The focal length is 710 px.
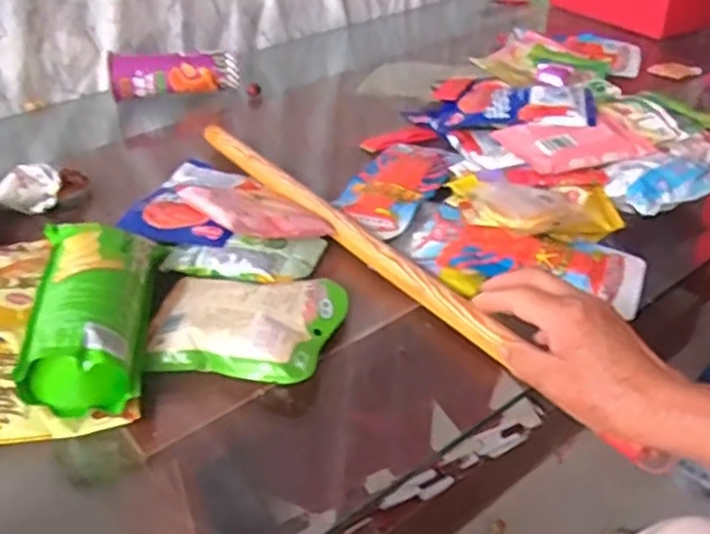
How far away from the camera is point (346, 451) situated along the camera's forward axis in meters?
1.685

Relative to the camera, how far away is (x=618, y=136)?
0.763 metres

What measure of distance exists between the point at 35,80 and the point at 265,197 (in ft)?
1.523

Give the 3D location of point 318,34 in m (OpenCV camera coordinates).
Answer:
(-0.062, -0.394, 1.206)

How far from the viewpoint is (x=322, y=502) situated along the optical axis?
166.9 centimetres

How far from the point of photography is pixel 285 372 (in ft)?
1.703

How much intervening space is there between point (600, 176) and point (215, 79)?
533 mm

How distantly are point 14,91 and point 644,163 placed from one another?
0.787 metres

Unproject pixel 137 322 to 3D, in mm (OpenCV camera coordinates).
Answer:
(-165, 42, 540)

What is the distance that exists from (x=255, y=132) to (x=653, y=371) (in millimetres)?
898

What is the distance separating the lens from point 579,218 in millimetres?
688

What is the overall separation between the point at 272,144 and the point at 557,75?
1.621ft

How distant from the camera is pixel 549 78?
923 mm

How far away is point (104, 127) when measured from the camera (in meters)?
1.027

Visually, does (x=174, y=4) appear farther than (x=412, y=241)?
Yes

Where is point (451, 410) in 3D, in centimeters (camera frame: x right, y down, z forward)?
(19.1, 28.4, 140.4)

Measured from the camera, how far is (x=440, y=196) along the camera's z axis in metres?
0.743

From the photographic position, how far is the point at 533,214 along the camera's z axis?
0.670 meters

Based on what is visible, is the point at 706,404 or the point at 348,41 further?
the point at 348,41

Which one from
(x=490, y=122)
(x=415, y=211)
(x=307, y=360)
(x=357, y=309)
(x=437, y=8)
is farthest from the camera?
(x=437, y=8)

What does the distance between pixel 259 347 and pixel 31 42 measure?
640 mm

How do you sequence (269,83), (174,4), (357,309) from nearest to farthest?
(357,309), (174,4), (269,83)
